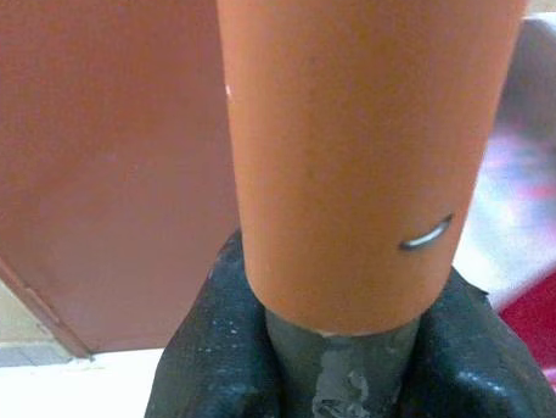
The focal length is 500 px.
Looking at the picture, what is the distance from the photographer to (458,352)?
6.1 centimetres

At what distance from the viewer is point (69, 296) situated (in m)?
0.926

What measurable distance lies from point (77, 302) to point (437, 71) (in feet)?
3.255

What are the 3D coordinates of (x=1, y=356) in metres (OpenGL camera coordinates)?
(-0.601, -0.321, -1.060)

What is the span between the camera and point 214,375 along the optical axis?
0.057 metres

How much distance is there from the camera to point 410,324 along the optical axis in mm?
62

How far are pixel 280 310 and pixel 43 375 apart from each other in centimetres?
115.8

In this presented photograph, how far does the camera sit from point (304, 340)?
0.199ft

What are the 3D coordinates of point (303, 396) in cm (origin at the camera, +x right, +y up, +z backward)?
(0.3, -2.6, -6.7)

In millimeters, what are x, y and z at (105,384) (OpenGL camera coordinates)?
(-352, -358, -996)

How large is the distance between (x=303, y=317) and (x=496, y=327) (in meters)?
0.026

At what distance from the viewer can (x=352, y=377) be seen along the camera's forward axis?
0.063 meters

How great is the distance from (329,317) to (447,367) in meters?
0.017

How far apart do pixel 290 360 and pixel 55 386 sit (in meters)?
1.117

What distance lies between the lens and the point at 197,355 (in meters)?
0.060

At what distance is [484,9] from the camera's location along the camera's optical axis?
4.6 cm

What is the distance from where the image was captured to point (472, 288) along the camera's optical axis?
0.069 meters

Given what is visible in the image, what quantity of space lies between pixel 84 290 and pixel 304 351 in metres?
0.932
